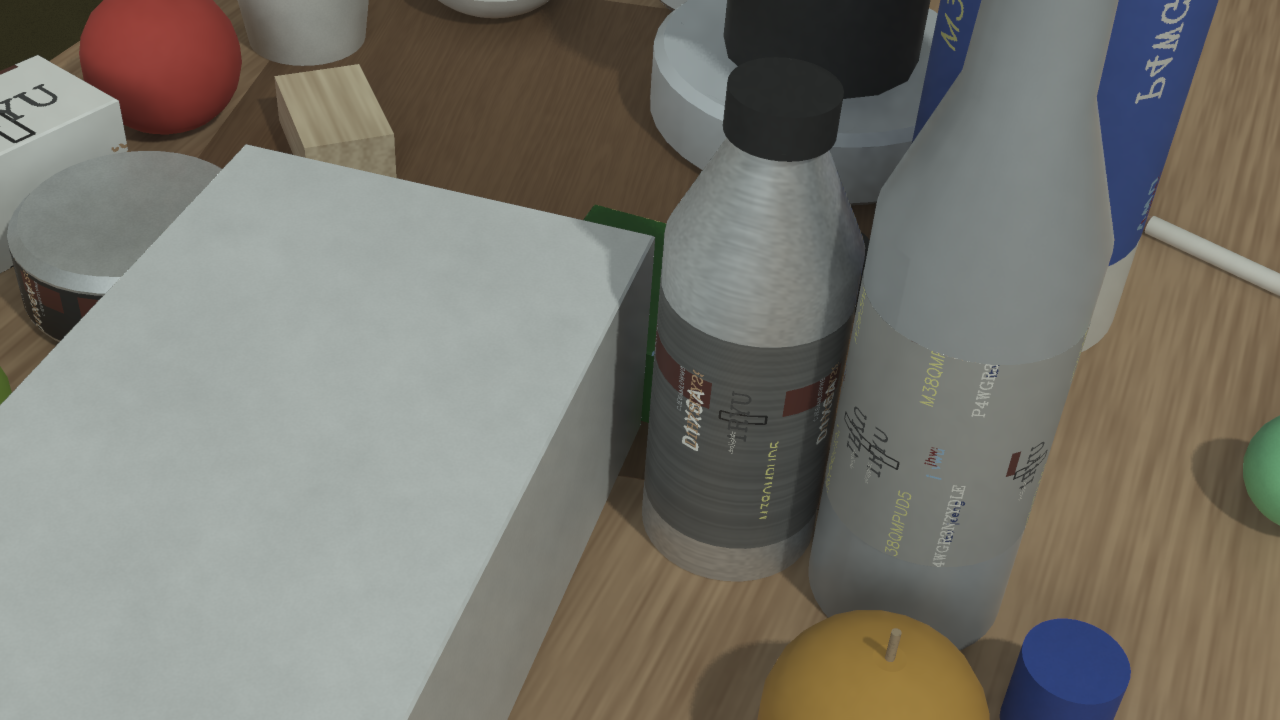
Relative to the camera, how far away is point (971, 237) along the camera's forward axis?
370 mm

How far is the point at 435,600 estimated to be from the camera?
1.191 feet

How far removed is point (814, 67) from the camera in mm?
406

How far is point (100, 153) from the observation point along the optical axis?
58.6 cm

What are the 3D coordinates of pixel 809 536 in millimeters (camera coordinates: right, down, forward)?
(53, 56, 489)

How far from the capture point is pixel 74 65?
0.69m

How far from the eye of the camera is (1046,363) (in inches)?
15.37

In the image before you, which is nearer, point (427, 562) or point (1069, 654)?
point (427, 562)

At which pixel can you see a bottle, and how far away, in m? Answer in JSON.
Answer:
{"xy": [753, 331], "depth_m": 0.415}

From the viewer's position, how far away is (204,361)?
422 millimetres

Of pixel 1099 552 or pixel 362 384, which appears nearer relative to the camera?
pixel 362 384

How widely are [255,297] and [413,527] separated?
10.3cm

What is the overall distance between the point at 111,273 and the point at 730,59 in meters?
0.27

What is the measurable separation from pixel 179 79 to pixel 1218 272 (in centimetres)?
42.0

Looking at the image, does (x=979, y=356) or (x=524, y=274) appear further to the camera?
(x=524, y=274)

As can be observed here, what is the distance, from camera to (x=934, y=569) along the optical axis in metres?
0.44

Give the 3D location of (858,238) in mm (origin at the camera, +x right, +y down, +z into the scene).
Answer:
(60, -33, 423)

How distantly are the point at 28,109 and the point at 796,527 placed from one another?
0.32 m
